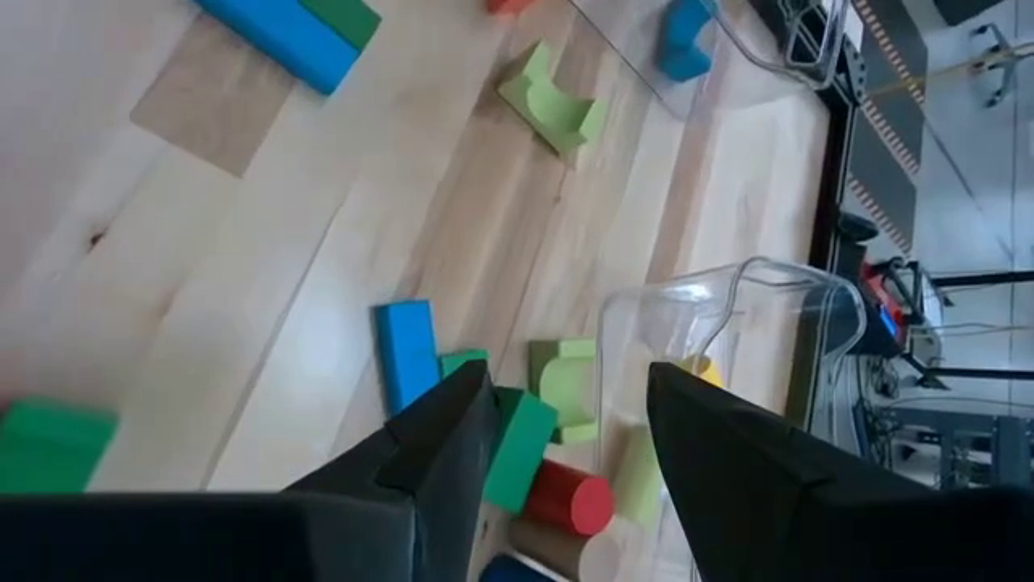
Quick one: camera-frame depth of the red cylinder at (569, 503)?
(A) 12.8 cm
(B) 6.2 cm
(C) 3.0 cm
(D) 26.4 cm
(D) 26.4 cm
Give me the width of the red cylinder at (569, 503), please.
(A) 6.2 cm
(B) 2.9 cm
(B) 2.9 cm
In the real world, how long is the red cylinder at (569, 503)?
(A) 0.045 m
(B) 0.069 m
(A) 0.045 m
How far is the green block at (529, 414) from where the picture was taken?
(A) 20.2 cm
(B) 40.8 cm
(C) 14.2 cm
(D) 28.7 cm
(D) 28.7 cm
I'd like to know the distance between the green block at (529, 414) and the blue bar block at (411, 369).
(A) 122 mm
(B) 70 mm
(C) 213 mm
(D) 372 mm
(B) 70 mm
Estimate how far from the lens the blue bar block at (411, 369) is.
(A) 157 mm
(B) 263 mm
(B) 263 mm
